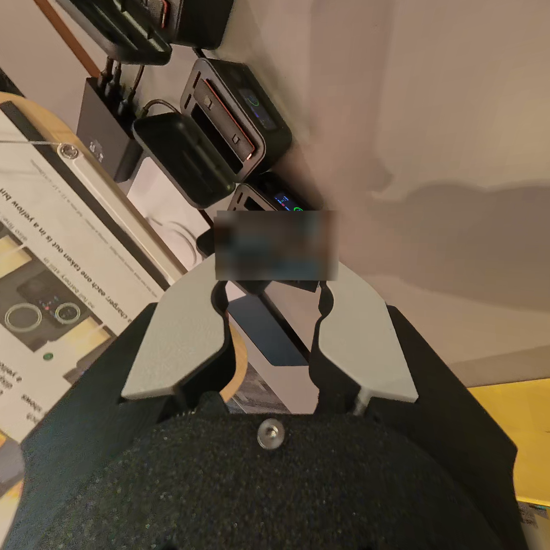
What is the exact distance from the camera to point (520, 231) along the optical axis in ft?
0.531

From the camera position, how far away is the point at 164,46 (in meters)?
0.164

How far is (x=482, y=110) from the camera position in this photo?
14.0 cm

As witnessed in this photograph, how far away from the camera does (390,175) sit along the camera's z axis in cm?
18.1

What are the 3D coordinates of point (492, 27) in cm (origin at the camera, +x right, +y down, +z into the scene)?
(11.5, -13.1, 12.2)

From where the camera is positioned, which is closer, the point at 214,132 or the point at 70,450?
the point at 70,450

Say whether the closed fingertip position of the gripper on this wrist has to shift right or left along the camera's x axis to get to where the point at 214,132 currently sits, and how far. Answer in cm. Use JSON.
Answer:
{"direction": "left", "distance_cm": 4.8}

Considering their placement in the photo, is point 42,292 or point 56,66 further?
point 56,66

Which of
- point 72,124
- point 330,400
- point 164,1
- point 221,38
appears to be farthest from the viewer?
point 72,124

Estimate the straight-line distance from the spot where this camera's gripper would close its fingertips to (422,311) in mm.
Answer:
179

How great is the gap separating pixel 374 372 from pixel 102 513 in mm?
65

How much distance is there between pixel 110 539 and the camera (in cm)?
3.6

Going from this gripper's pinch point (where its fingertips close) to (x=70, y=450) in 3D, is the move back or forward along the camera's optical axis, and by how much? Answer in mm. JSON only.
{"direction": "back", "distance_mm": 95}

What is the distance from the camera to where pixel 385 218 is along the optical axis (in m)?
0.201

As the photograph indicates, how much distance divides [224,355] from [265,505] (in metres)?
0.037

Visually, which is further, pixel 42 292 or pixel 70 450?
pixel 42 292

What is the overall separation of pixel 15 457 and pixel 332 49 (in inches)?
15.18

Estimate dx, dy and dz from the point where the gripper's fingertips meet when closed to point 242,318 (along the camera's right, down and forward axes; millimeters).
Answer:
(-56, 86, 261)

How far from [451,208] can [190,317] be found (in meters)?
0.198

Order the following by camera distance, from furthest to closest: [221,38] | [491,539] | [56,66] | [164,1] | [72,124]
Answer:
[72,124], [56,66], [221,38], [164,1], [491,539]

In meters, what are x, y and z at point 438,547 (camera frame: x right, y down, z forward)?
(0.026, 0.043, 0.036)

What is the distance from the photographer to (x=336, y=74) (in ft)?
0.538

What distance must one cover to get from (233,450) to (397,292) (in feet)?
0.755

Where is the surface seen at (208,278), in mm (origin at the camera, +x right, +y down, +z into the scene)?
(-30, 2, 104)

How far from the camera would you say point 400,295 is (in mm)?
233

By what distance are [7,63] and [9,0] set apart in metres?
0.102

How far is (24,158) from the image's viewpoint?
0.615 feet
